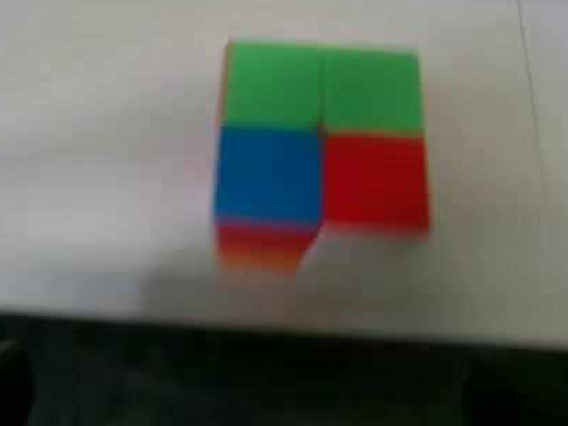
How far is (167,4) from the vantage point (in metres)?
0.182

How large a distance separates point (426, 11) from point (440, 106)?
4.4cm

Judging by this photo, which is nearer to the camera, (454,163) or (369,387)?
(454,163)

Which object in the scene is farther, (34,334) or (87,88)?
(34,334)

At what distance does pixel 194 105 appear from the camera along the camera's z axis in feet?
0.553

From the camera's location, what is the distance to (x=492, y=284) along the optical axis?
0.531 ft

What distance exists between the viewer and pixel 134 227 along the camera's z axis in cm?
15.1

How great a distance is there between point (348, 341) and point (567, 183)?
0.115 metres

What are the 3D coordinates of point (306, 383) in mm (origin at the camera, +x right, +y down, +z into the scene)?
(11, 83, 223)

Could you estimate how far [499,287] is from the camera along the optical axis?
0.162 m

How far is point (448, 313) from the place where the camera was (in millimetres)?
157

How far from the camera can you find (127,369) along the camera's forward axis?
0.217m

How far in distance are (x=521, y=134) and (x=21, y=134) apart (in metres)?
0.186

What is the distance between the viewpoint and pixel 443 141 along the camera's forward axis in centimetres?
17.8

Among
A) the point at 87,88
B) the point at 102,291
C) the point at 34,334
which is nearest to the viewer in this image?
the point at 102,291

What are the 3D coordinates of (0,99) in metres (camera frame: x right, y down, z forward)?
(-0.106, -0.042, 0.162)

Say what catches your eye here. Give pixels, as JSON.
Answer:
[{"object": "colour cube", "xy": [320, 148]}]

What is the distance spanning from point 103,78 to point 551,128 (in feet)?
0.564
